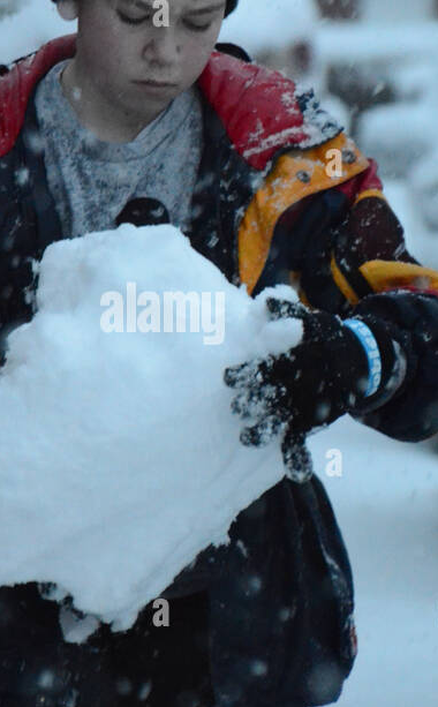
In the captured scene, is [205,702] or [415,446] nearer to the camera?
[205,702]

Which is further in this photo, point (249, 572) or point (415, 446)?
point (415, 446)

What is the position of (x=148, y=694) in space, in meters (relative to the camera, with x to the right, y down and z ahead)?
(-0.08, 0.40, 2.06)

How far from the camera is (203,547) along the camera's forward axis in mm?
1996

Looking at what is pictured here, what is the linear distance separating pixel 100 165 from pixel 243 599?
1.73 feet

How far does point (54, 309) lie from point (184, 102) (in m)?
0.32

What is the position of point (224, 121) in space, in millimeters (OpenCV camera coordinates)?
(6, -267, 2060)

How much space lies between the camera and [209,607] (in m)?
2.04

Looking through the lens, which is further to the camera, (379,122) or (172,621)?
(379,122)

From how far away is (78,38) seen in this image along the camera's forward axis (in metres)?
2.06

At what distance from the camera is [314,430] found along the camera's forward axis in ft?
6.66

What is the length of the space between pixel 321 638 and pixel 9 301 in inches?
21.2

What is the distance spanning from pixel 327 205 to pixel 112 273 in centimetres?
29

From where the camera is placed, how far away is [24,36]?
583cm

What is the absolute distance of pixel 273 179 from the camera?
2004mm

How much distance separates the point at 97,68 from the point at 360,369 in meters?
0.46

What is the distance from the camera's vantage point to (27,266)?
2.04 meters

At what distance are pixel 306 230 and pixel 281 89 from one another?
0.55 ft

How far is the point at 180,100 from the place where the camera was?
2084 mm

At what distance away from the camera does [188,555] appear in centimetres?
197

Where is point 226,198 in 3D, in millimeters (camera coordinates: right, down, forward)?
(9, -178, 2054)
